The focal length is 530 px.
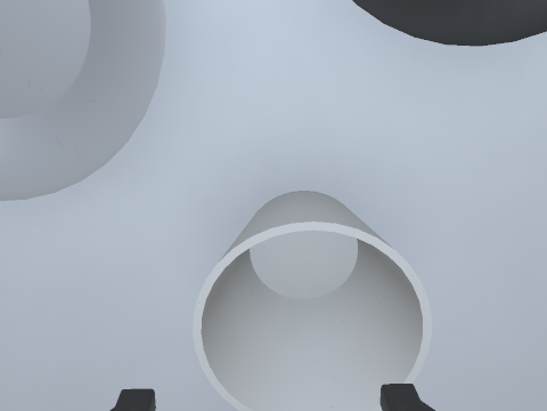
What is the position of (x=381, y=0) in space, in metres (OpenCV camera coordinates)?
(0.042, -0.081, 0.209)

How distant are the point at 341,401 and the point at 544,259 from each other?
0.129m

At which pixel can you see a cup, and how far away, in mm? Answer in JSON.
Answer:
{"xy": [310, 312], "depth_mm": 255}

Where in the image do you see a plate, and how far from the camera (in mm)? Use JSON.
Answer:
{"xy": [25, 90], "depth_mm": 235}

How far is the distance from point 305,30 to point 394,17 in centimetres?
3.9

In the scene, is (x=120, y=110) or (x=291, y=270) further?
(x=291, y=270)

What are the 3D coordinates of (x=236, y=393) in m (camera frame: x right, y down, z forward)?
(-0.014, 0.069, 0.196)

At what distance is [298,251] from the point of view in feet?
0.840

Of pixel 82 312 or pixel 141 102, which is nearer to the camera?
pixel 141 102

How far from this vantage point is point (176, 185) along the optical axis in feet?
0.824

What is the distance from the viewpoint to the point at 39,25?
226 millimetres

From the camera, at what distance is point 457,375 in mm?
280

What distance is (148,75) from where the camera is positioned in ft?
0.722

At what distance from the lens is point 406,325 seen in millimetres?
198

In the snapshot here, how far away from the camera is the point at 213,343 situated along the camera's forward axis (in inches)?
7.75

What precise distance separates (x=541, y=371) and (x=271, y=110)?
0.196m

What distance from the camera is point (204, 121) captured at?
0.793 ft

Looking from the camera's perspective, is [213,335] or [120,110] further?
[120,110]

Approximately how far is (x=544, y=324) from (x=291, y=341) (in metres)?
0.134
